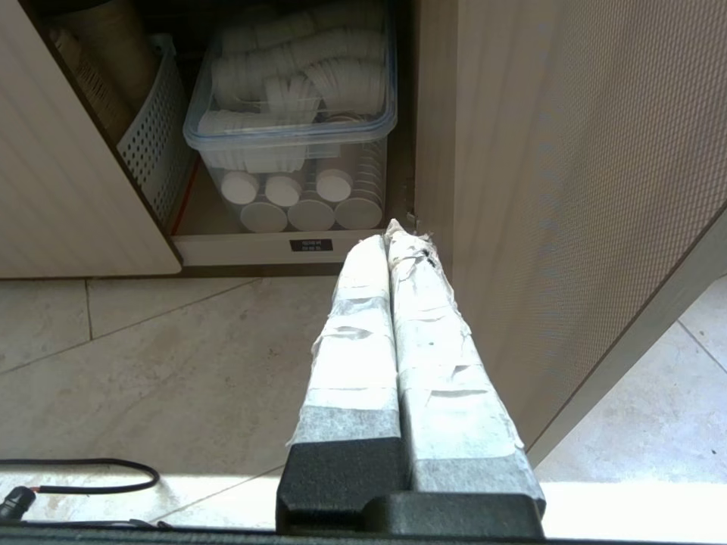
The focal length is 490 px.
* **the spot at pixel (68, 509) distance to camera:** 679 millimeters
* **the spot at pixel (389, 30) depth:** 802 millimeters
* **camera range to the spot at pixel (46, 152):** 624 millimeters
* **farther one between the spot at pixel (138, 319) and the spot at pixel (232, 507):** the spot at pixel (138, 319)
